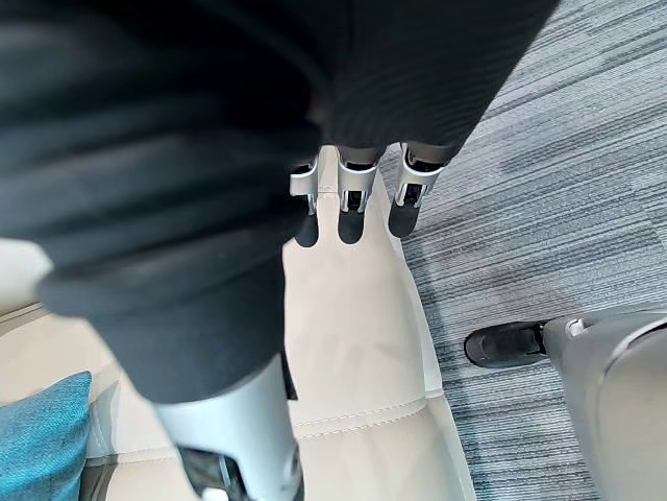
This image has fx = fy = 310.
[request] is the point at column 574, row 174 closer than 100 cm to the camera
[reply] yes
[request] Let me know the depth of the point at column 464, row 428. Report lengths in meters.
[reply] 0.545 m
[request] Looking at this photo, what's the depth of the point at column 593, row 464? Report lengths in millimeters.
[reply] 209 mm
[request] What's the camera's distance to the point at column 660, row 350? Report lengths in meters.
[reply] 0.169 m
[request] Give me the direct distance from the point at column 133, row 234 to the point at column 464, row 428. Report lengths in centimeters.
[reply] 63.5 cm
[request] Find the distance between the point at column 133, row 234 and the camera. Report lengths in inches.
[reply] 1.8 in
